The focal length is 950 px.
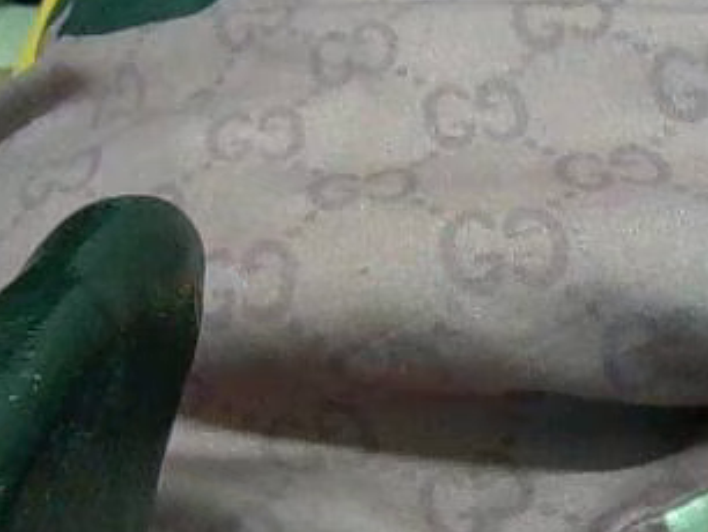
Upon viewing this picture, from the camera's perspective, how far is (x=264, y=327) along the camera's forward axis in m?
0.131

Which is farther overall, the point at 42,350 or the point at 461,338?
the point at 461,338

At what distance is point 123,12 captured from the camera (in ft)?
0.776

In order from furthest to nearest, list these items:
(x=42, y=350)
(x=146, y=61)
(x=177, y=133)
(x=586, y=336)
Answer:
(x=146, y=61)
(x=177, y=133)
(x=586, y=336)
(x=42, y=350)

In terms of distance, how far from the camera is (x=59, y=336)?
74mm

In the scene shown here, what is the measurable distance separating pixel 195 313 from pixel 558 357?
0.049m

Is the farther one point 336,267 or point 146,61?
point 146,61

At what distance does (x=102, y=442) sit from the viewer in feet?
0.253

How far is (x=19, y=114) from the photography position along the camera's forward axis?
0.224 metres

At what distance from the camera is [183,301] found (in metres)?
0.102

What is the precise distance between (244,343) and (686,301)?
60mm

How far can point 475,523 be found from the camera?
0.124 meters

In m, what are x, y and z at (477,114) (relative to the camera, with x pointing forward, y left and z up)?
(0.141, -0.019, 0.023)

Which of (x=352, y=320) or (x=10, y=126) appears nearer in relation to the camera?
(x=352, y=320)

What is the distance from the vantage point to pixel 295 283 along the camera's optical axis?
0.430 ft

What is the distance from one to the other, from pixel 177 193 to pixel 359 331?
36 mm

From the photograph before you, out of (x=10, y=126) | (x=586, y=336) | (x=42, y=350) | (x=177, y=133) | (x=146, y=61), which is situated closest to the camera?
(x=42, y=350)

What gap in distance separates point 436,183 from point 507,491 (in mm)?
44

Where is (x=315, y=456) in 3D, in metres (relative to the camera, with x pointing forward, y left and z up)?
(0.128, 0.005, -0.025)

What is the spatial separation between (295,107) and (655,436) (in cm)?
7.4

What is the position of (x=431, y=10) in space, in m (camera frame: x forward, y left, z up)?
(0.160, -0.013, 0.044)

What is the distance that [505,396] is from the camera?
135mm

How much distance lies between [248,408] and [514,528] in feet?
0.135
